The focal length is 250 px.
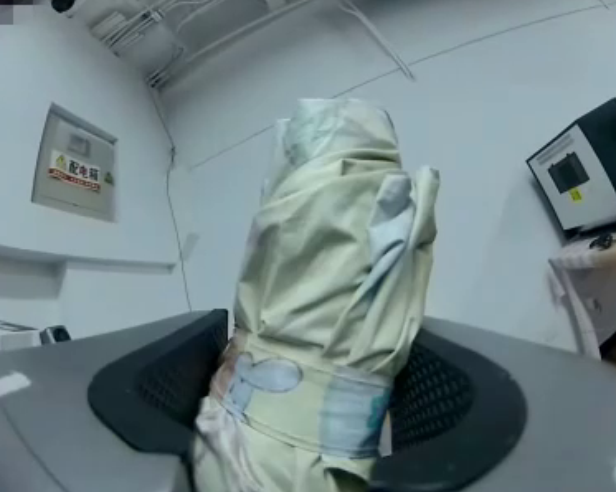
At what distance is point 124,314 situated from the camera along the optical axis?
1.075 meters

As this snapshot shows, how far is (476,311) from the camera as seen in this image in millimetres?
1121

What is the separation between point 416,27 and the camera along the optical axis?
1.311 metres

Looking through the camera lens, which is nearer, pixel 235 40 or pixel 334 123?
pixel 334 123

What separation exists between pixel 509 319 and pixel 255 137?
1.796 metres

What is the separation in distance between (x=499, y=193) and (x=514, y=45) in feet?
3.946

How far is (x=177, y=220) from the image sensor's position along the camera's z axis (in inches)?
57.42

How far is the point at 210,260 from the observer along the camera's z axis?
1501mm

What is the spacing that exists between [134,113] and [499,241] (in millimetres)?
2408

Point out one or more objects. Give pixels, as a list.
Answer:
- umbrella [322, 304]

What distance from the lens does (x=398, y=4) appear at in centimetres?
136.9

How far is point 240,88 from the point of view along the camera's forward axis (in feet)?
5.150

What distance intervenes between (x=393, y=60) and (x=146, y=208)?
1.869 meters

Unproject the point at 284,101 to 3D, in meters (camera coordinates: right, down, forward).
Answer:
(-0.154, -0.962, 1.476)

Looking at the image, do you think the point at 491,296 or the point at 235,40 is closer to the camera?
the point at 491,296

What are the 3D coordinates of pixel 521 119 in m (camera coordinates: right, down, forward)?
(1.294, -0.683, 1.100)

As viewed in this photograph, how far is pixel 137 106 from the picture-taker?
141.0 centimetres

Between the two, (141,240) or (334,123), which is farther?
(141,240)
